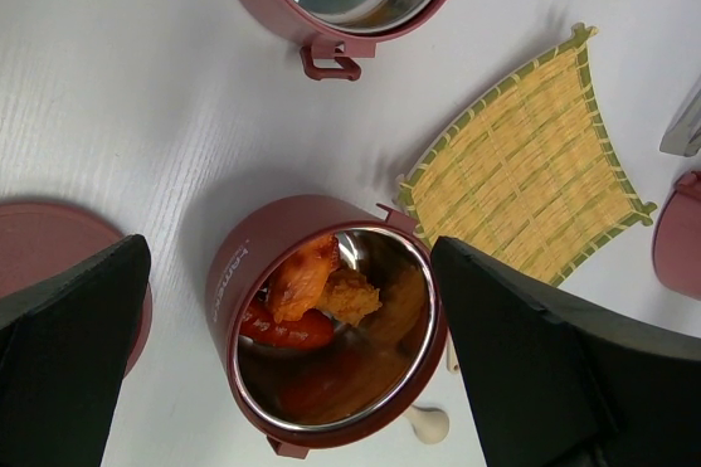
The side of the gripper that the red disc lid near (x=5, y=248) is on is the left.
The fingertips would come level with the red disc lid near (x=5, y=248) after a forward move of 7.7 centimeters.
